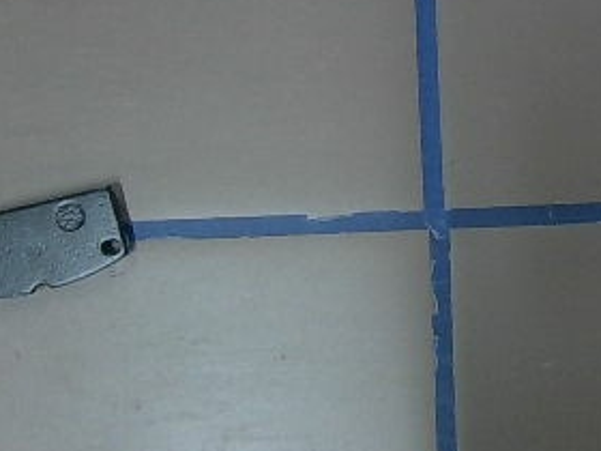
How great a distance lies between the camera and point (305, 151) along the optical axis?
0.489m

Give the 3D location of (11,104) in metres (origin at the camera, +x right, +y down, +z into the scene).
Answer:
(-0.138, -0.058, 0.503)

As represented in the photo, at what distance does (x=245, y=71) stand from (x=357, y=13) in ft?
0.199

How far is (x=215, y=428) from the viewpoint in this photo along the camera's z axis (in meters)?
0.497

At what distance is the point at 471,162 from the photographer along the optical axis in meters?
0.481

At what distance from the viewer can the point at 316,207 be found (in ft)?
1.605

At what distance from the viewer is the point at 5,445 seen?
0.507 metres

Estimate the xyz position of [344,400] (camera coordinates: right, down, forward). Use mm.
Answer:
(22, 87, 490)

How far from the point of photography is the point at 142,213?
49.8cm

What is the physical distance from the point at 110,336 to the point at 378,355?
0.132 metres

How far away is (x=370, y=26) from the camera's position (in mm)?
484

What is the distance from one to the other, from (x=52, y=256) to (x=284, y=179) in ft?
0.382

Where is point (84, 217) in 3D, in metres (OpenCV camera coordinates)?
(-0.102, -0.003, 0.492)

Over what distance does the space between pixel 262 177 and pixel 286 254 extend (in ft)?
0.129

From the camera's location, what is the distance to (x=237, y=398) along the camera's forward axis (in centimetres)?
49.5

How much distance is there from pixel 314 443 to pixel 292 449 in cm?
1.1

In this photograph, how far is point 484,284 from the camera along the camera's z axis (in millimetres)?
482

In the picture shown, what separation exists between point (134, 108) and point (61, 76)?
38mm
